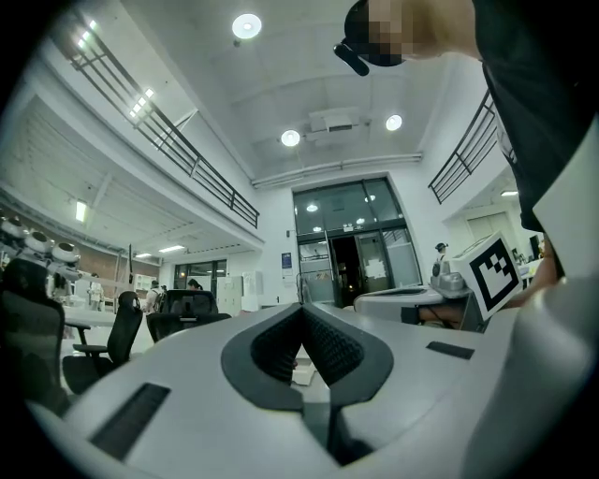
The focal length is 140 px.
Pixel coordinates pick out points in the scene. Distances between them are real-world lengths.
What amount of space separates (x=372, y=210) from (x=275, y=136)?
175.19 inches

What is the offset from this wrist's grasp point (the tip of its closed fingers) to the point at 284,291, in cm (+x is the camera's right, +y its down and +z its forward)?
(-50.3, 165.0, 398.1)

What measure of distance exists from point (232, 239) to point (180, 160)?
2221 mm

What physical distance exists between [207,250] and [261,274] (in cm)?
264.5

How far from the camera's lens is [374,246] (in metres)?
4.30

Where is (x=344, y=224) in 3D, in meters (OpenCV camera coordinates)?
(1.519, -0.404, 4.764)

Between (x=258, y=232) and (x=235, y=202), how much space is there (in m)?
1.19

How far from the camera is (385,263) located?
4054 millimetres

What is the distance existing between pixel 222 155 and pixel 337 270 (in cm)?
495.0

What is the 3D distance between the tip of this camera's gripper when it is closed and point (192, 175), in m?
3.34

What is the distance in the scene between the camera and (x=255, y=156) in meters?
5.20

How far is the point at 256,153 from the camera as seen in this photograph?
5.14 m

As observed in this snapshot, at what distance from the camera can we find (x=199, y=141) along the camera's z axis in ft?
8.47

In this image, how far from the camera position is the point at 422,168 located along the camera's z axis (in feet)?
14.10

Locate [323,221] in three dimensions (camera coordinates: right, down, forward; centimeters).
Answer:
(78.8, -51.4, 495.4)

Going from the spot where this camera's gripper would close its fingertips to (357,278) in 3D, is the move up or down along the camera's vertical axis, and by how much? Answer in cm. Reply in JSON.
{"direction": "down", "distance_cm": 130.6}

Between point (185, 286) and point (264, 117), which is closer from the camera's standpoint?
point (264, 117)

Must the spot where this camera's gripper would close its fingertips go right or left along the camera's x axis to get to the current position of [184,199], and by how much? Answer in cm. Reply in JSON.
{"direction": "left", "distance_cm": 199.1}

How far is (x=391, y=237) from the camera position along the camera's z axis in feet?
14.10

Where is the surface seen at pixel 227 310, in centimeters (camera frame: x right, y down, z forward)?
(-228.9, 233.4, 379.9)

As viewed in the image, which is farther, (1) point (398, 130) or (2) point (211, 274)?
(2) point (211, 274)

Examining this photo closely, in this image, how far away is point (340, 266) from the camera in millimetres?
4425

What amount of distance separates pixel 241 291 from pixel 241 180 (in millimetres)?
3670

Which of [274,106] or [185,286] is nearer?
[274,106]

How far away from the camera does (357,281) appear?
4.16m
